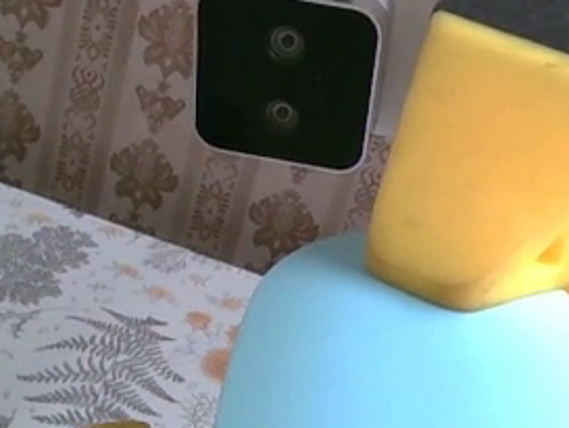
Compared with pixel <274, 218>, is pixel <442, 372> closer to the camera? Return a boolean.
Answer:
True
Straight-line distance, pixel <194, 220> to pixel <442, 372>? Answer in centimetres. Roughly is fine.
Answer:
72cm
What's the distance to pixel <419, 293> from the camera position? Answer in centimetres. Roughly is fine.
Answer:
9cm
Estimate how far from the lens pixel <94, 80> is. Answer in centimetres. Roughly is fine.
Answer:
77cm
